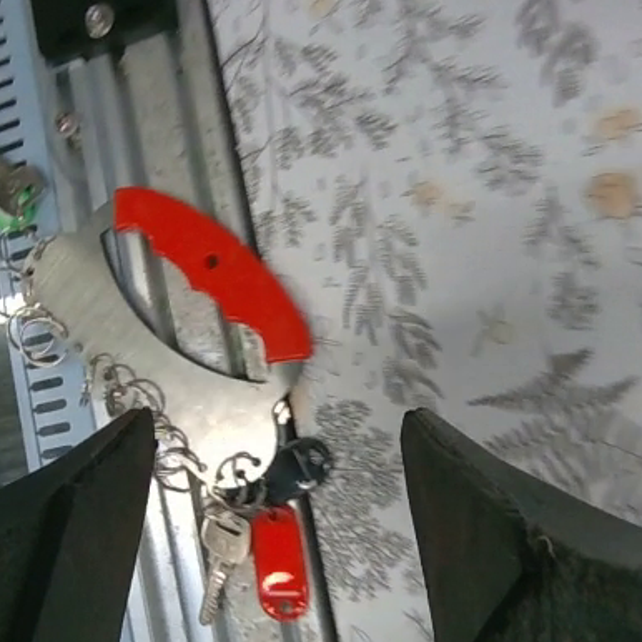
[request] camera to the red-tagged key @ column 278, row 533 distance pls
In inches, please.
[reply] 10.7 in
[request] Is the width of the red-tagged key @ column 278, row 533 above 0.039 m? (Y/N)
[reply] N
